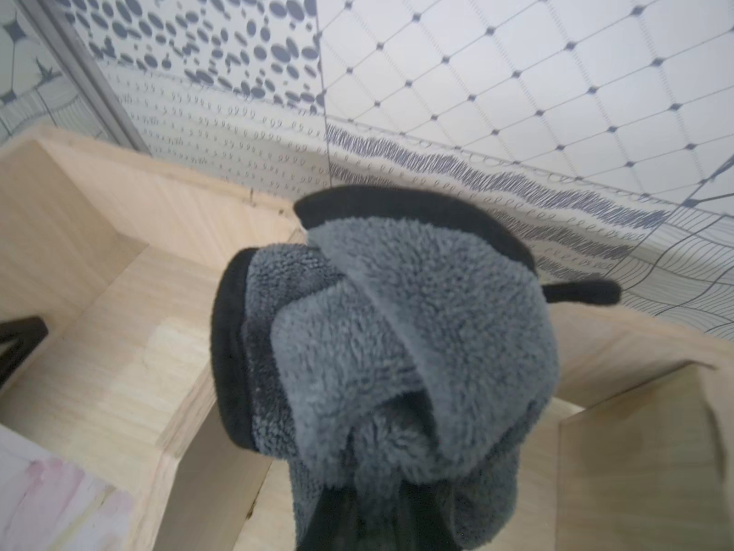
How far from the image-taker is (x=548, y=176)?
1.154ft

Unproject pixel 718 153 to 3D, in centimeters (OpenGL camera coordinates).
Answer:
(32.8, 10.6, -27.9)

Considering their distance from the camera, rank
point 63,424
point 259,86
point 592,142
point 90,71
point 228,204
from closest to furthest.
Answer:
point 228,204 → point 63,424 → point 592,142 → point 259,86 → point 90,71

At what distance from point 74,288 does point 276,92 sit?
303 millimetres

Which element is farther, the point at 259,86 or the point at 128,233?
the point at 259,86

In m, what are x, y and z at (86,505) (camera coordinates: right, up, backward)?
(-0.351, -0.268, -0.394)

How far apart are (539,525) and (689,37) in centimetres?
35.2

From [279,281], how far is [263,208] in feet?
0.311

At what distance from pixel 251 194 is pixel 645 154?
37.3cm

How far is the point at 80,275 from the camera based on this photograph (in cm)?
25.0

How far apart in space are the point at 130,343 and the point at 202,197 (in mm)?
146

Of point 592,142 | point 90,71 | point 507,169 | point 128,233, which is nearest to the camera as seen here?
point 128,233

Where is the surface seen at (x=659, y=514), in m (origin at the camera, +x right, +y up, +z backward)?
(0.128, -0.097, -0.133)

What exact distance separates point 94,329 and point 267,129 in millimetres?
323

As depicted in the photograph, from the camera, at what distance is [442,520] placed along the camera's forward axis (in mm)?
62

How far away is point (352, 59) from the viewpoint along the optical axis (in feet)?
1.114

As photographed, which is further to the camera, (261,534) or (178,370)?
(178,370)

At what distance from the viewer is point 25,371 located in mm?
236

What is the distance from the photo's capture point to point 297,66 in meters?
0.370

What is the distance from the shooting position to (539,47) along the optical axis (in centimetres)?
27.2

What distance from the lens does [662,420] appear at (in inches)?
5.66

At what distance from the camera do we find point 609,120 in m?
0.292

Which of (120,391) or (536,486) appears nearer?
(536,486)
